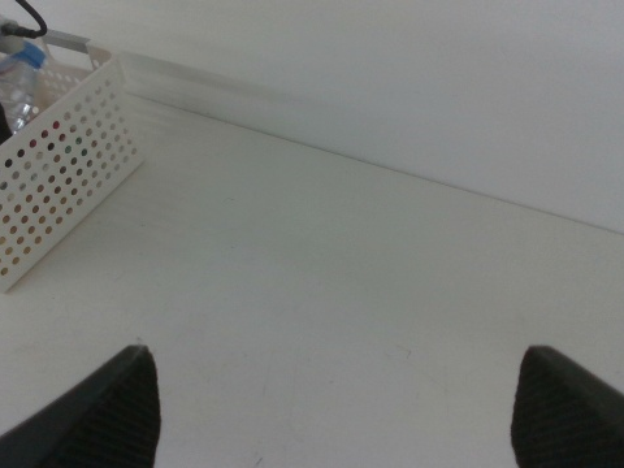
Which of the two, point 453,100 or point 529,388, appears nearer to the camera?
point 529,388

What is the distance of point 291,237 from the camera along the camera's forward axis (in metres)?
0.628

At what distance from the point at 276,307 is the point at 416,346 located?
0.137 m

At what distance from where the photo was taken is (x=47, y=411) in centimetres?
8.9

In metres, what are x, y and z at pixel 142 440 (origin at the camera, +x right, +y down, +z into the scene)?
(-0.031, 0.038, 0.109)

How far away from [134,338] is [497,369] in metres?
0.330

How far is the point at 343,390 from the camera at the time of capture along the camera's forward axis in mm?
504

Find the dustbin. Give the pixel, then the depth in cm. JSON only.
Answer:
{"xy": [43, 182], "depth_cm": 58.7}

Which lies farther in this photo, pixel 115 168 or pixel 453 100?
pixel 115 168

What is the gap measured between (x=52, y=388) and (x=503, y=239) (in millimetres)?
456

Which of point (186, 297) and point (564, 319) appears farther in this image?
point (186, 297)

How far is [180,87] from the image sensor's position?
0.793 meters

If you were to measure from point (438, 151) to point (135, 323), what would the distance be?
1.194 ft

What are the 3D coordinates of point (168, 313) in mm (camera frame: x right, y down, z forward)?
(-140, 78, 570)

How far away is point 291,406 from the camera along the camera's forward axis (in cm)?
49.6

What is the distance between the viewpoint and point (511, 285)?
1.866 ft

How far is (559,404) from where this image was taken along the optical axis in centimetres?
9.9

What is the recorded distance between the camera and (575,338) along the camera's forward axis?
0.523 metres
